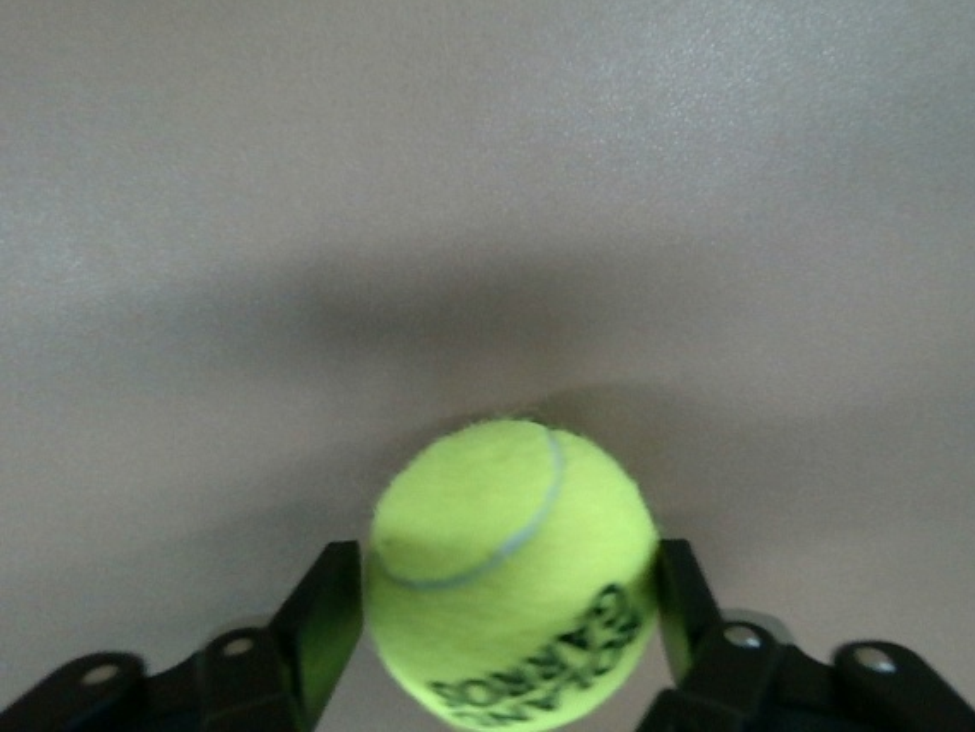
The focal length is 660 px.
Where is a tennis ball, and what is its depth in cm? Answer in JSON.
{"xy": [510, 602], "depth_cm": 11.9}
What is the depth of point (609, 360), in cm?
17.3
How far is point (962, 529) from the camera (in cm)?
17.9
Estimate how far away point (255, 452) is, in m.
0.181
